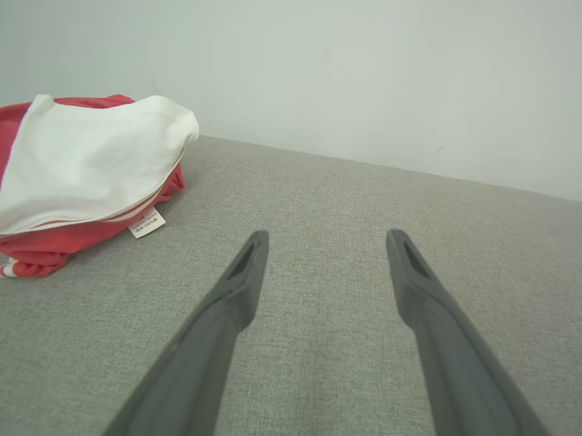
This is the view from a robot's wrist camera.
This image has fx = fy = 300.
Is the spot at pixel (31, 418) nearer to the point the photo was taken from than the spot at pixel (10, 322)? yes
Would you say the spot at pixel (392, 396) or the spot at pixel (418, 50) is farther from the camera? the spot at pixel (418, 50)
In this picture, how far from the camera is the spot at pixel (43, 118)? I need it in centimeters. 25.0 cm
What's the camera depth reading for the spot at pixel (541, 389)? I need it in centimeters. 17.5 cm
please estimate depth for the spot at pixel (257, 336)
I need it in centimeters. 19.7 cm
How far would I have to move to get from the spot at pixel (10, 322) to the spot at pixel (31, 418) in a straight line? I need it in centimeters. 7.1 cm
